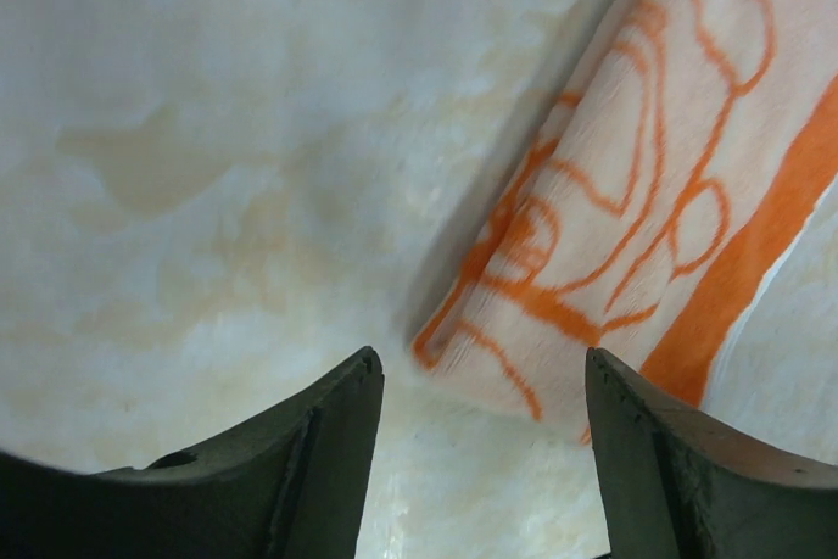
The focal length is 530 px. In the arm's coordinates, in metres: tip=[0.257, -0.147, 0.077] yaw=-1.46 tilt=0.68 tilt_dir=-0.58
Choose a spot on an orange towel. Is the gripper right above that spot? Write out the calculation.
Orange towel: at (700, 130)
Spot straight below the gripper: (403, 285)
Offset right in the image: about 0.125 m
Offset up in the image: about 0.057 m
Image right, in the arm's axes = (cos(yaw), sin(yaw)) = (cos(-1.46), sin(-1.46)) = (0.111, -0.994)
Image up, in the arm's axes = (-sin(yaw), cos(yaw)) = (0.994, 0.111)
Move = offset right * image right + offset up * image up = 0.125 * (0.111, -0.994) + 0.057 * (0.994, 0.111) = (0.071, -0.118) m
New position = tip + move = (0.257, -0.147) + (0.071, -0.118) = (0.328, -0.265) m
Length of the move = sqrt(0.071^2 + (-0.118)^2) = 0.138 m
Lined up (within 0.02 m)? 0.138 >= 0.02, so no
